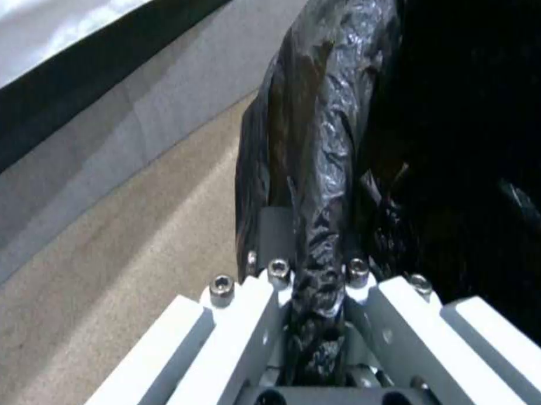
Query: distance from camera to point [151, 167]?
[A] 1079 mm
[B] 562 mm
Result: [B]
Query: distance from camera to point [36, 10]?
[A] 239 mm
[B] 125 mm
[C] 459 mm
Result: [A]
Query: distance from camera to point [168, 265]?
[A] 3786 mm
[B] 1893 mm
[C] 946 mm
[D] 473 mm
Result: [D]
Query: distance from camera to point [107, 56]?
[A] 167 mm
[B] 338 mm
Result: [B]
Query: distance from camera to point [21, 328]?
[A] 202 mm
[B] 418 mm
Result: [B]
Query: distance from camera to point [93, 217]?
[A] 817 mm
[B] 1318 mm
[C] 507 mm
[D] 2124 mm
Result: [C]
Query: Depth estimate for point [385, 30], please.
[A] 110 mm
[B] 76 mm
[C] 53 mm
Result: [A]
